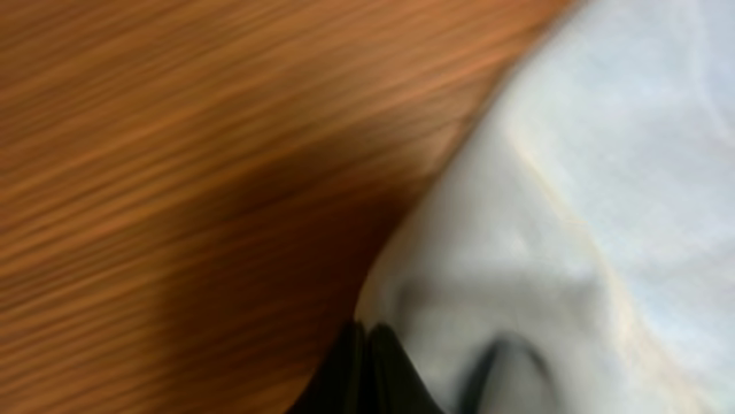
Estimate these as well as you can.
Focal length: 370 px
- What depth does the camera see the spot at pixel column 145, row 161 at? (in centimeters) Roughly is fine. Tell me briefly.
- It's roughly 10 cm from the lens.
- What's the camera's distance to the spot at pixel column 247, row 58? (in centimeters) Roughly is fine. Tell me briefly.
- Approximately 10 cm.
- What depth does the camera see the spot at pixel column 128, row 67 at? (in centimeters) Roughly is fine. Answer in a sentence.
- The camera is 10 cm from the spot at pixel column 128, row 67.
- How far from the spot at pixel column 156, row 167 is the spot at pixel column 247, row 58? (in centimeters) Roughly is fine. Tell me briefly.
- approx 4 cm
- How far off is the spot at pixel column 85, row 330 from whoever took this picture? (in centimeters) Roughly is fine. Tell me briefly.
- I'd estimate 11 cm.
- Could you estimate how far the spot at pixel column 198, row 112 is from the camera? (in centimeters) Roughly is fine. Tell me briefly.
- I'd say 10 cm.
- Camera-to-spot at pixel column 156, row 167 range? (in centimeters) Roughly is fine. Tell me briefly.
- About 10 cm.
